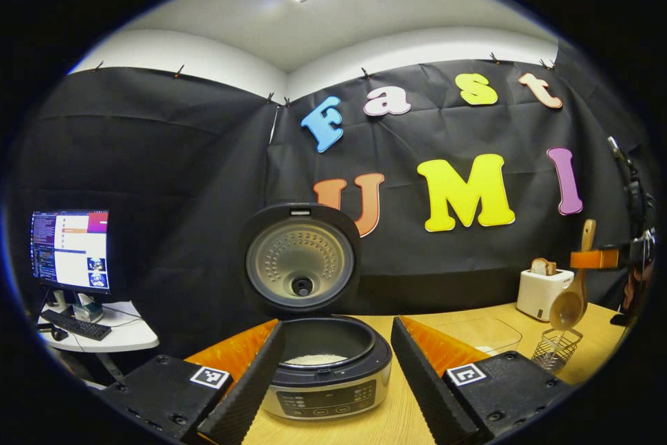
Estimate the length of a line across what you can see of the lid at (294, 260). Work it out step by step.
Physical size ≈ 20.9 cm
Opposite edges: (241, 260), (359, 260)
Size in the image = 359 − 241 = 118 px
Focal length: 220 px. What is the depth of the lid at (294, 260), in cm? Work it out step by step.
Depth = focal length × physical size ÷ size in the image = 220 × 20.9 ÷ 118 = 39.0 cm
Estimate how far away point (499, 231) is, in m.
0.577
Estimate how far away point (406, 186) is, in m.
0.754
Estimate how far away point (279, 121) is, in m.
1.078
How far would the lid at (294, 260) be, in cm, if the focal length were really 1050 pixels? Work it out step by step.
Depth = focal length × physical size ÷ size in the image = 1050 × 20.9 ÷ 118 = 186.0 cm
